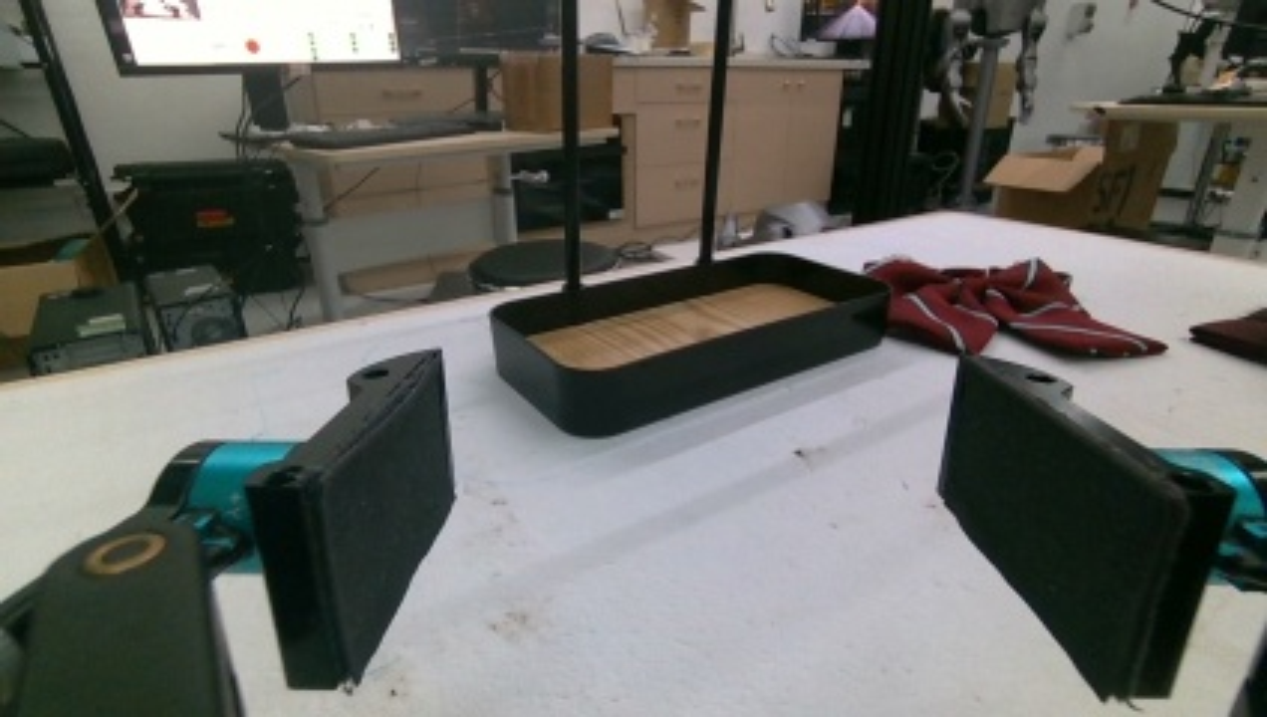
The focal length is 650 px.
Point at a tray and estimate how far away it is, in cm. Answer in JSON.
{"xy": [745, 306], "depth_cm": 38.1}
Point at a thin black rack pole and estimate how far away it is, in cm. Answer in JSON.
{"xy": [715, 112], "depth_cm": 35.4}
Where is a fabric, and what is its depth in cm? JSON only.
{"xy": [951, 306], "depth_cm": 38.9}
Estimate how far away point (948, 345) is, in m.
0.346
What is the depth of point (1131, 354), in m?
0.328
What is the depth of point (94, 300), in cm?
133.2
